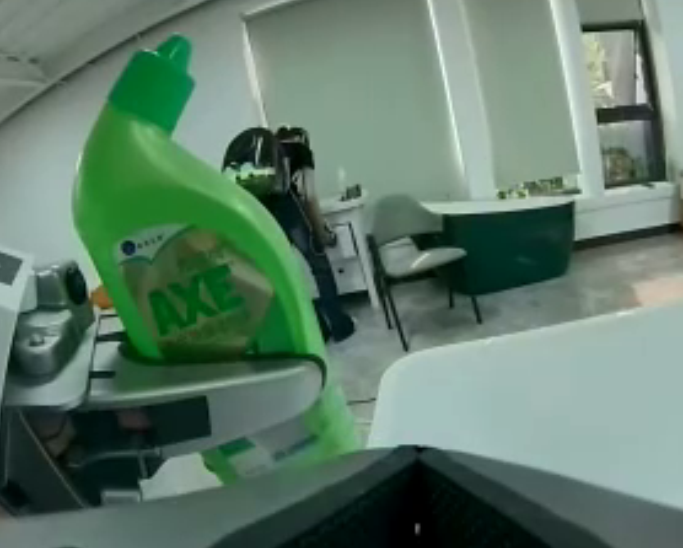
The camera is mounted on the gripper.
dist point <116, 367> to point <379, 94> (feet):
10.1
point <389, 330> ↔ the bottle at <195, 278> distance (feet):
6.8
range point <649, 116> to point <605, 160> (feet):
1.9
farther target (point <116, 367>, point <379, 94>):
point <379, 94>
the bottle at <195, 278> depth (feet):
0.5
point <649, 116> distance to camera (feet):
7.7
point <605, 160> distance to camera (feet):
8.5
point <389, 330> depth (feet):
7.1
